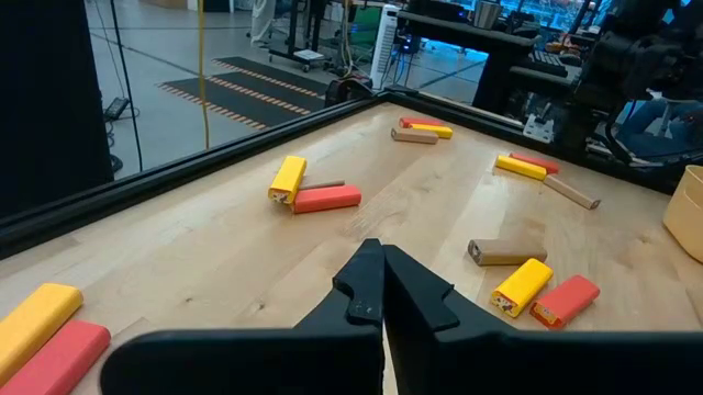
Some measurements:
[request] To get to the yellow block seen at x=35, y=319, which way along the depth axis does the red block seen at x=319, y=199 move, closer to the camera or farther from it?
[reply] Closer.
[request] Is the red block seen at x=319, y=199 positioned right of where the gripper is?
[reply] No.
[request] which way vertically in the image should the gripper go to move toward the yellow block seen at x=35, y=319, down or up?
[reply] Down.
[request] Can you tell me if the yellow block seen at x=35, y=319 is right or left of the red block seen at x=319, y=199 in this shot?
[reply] Left.
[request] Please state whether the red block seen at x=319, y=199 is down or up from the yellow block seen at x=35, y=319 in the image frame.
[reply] Up.
